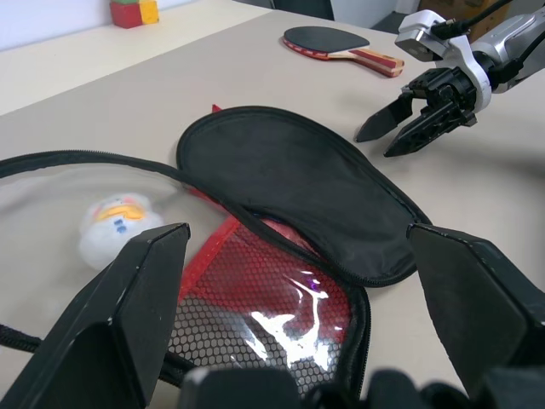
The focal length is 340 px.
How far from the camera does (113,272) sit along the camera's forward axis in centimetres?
6.8

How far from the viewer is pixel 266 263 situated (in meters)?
0.239

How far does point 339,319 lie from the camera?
22.4cm

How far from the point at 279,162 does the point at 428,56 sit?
19.4 cm

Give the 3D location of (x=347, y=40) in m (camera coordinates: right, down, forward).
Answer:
(0.148, -0.341, 0.678)

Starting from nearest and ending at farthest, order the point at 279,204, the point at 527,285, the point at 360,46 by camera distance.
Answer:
the point at 527,285
the point at 279,204
the point at 360,46

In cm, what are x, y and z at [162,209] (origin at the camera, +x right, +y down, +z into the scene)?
(-9.7, 0.1, 29.3)

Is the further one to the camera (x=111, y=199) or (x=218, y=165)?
(x=218, y=165)

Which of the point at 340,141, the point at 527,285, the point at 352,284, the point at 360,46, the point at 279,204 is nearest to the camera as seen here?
the point at 527,285

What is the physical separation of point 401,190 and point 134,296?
305 millimetres

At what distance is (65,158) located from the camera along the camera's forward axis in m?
0.282

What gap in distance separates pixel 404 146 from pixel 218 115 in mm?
212

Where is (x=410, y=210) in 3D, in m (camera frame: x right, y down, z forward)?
(0.125, 0.002, 0.306)

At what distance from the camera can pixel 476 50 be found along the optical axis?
0.346 meters

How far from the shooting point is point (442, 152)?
0.386 meters

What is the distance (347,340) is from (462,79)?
28.1 cm

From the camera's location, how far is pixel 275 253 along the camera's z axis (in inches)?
9.65

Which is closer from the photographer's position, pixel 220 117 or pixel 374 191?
pixel 374 191

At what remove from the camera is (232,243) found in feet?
0.809

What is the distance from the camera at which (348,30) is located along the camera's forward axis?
75.4 cm

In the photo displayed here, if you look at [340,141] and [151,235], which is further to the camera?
[340,141]

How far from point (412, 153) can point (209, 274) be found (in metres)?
0.276

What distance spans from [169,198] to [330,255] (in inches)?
6.02
